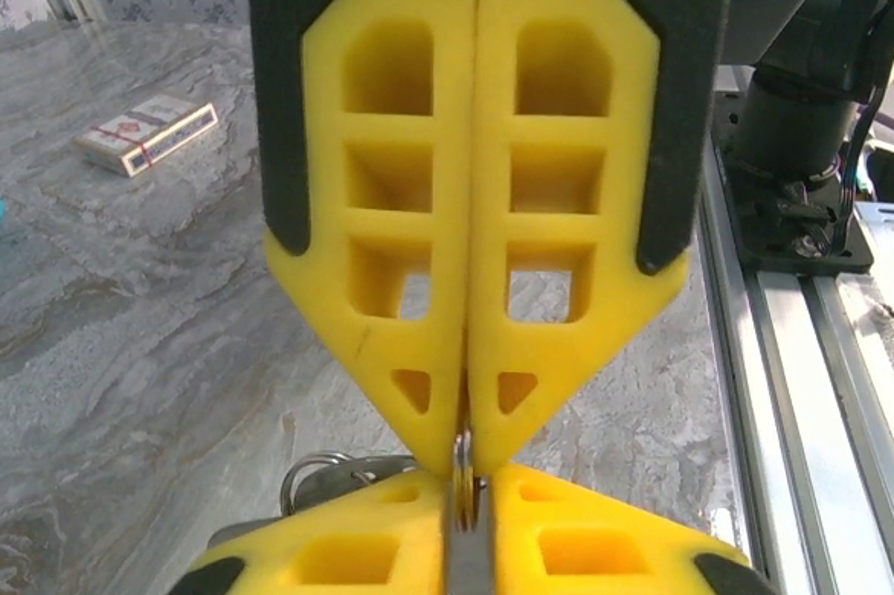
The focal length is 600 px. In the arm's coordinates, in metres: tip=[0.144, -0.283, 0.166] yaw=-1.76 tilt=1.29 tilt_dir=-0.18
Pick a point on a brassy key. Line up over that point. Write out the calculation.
Brassy key: pixel (461, 493)
Spot straight below the gripper: (465, 497)
Offset right in the picture ≈ 0.000 m
Offset up in the picture ≈ -0.006 m
Picture right, in the arm's axes = (cos(yaw), sin(yaw)) = (cos(-1.76), sin(-1.76)) = (-0.188, -0.982)
Picture up, in the arm's axes = (-sin(yaw), cos(yaw)) = (0.982, -0.188)
Move = offset right × picture right + offset up × picture up = 0.000 × (-0.188, -0.982) + (-0.006) × (0.982, -0.188) = (-0.006, 0.001) m
Goal = tip + move = (0.144, -0.283) + (-0.006, 0.001) = (0.138, -0.282) m
Distance to move = √((-0.006)² + 0.001²) = 0.006 m
Lined up before moving (within 0.02 m)? 0.006 < 0.02, so yes
